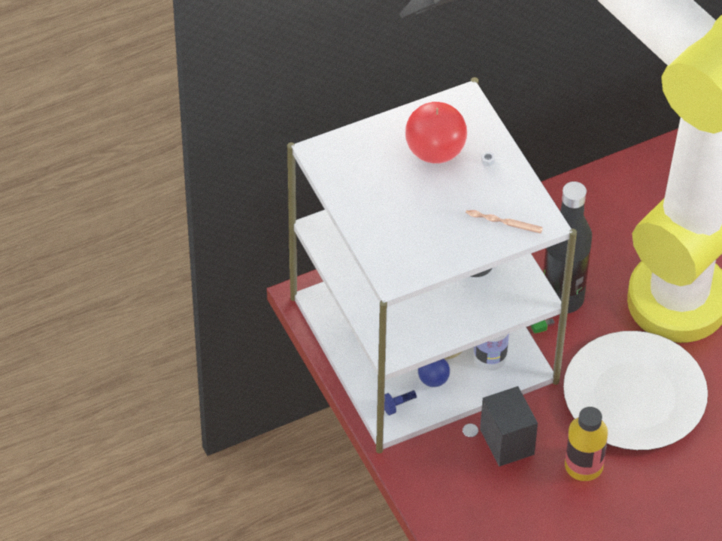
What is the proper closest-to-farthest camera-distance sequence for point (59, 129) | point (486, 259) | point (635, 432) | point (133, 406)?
point (486, 259)
point (635, 432)
point (133, 406)
point (59, 129)

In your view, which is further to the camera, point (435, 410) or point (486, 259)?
point (435, 410)

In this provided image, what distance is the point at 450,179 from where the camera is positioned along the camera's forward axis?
352.5cm

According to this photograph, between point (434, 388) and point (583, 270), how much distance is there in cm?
25.5

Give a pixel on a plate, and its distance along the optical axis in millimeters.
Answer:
(638, 388), 3730 millimeters

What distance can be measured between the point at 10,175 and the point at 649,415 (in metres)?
1.589

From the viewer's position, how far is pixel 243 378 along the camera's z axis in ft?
14.518

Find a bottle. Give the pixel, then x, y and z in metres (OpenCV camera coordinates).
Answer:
(582, 248), at (0.292, -0.029, 3.698)

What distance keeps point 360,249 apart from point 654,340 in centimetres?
51.2

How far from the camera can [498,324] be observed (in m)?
3.586

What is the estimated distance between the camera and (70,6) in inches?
202.07

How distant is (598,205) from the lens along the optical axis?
12.861 feet

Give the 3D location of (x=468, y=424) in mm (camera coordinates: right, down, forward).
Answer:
(141, 202, 3696)

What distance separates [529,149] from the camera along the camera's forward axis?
431.4 cm

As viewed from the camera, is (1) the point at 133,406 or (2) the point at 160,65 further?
(2) the point at 160,65

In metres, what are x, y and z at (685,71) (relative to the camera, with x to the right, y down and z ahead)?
(0.391, -0.239, 3.380)

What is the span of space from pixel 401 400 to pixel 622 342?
31.6 cm

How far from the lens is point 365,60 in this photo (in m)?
3.956

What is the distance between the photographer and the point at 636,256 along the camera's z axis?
12.687 ft
